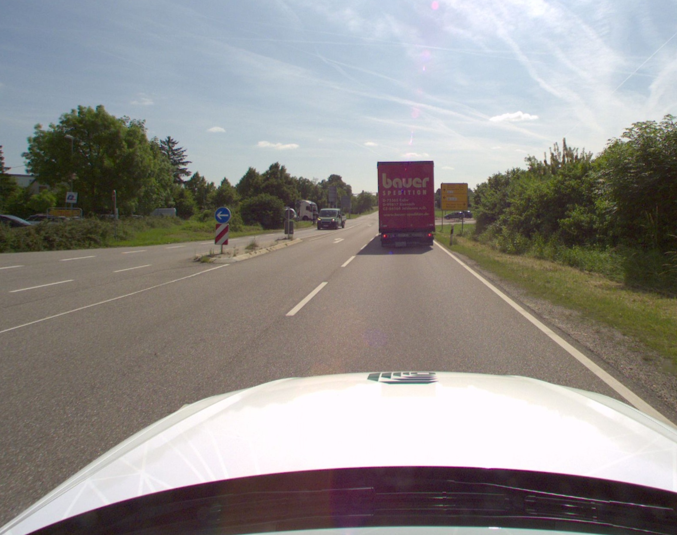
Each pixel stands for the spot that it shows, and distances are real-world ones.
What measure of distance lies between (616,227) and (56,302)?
1269 cm

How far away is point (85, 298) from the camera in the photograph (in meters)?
8.84

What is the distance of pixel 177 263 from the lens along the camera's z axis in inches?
572

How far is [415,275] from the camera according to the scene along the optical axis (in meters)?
10.5

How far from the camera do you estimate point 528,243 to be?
16564 mm

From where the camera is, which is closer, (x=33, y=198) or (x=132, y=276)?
(x=132, y=276)

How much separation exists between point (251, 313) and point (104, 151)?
2630 cm

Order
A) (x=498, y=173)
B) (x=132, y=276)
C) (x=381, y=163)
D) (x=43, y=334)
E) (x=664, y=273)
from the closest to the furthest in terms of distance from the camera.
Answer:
(x=43, y=334)
(x=664, y=273)
(x=132, y=276)
(x=381, y=163)
(x=498, y=173)

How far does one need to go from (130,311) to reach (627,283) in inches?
389

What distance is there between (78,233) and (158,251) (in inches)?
221

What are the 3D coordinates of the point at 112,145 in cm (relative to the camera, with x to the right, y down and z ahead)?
(-1432, -788, 2848)

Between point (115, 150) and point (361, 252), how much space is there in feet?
64.6

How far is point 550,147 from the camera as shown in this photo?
27192mm

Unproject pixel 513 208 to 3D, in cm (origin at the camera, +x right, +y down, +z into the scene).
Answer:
(906, -295, 2014)

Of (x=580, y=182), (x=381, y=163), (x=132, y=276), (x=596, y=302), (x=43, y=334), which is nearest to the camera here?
(x=43, y=334)

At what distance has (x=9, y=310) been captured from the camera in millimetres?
7955

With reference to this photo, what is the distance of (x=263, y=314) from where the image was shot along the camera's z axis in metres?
6.77

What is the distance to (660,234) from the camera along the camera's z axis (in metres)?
8.83

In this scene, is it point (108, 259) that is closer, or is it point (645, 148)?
point (645, 148)

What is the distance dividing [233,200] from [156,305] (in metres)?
59.5

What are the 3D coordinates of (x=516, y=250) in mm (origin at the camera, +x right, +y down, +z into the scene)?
(7806, -689, 17267)

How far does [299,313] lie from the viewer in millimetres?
6812

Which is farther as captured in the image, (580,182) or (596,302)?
(580,182)
